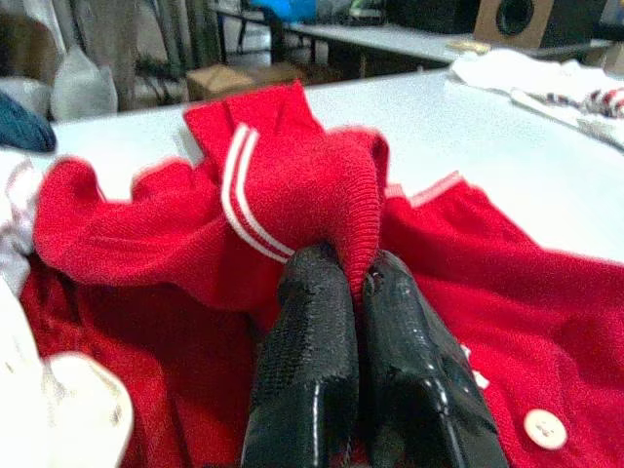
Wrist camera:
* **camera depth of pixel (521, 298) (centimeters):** 19
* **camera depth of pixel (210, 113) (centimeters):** 44
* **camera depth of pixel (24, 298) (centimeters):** 19
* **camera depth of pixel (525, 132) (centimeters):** 51
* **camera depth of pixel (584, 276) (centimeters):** 19
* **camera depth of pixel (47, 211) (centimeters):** 20
